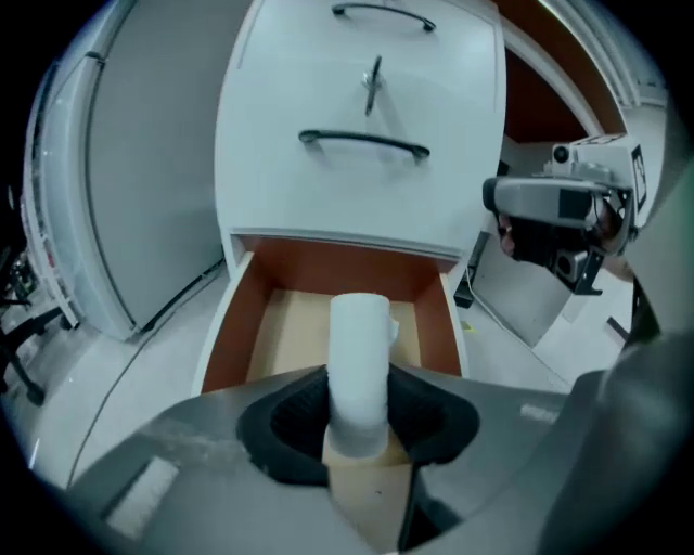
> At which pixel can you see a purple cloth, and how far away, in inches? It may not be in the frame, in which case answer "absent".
absent
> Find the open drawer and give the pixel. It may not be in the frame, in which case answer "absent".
(241, 315)
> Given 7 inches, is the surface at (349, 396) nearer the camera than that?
Yes.
